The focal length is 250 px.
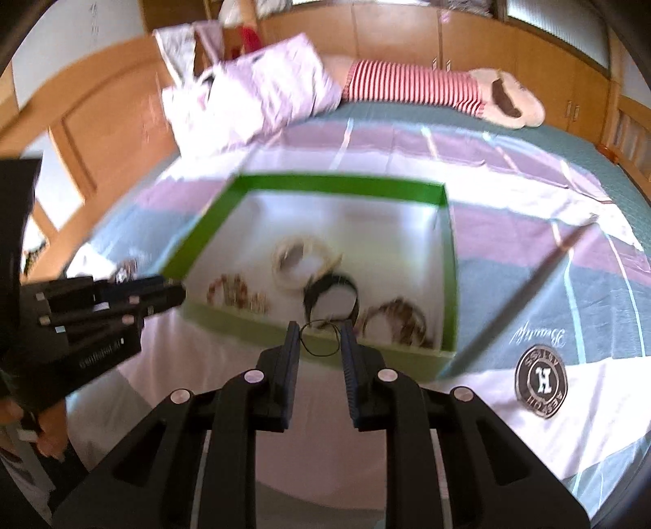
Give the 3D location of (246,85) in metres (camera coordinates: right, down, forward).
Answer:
(-0.210, -0.500, 0.544)

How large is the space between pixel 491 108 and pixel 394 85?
1.207ft

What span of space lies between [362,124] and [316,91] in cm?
20.4

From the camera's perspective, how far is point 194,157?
584 millimetres

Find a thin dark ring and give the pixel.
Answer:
(320, 341)

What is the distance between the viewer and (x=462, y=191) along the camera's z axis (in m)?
0.36

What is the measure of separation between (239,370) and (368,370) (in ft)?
0.59

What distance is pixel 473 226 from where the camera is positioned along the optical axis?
1.003 feet

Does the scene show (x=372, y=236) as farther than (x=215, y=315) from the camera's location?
Yes

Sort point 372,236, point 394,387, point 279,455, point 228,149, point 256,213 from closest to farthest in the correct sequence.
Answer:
point 394,387, point 279,455, point 372,236, point 256,213, point 228,149

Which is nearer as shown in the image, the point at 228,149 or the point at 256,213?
the point at 256,213

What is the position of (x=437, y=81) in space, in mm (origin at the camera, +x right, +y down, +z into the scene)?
(431, -687, 674)

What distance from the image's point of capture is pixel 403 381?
7.4 cm

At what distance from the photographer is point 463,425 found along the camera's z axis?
0.05 meters

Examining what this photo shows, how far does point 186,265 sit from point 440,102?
3.189 feet

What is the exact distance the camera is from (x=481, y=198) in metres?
0.35

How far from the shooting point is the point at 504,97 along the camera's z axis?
550 millimetres

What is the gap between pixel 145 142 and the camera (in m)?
0.53
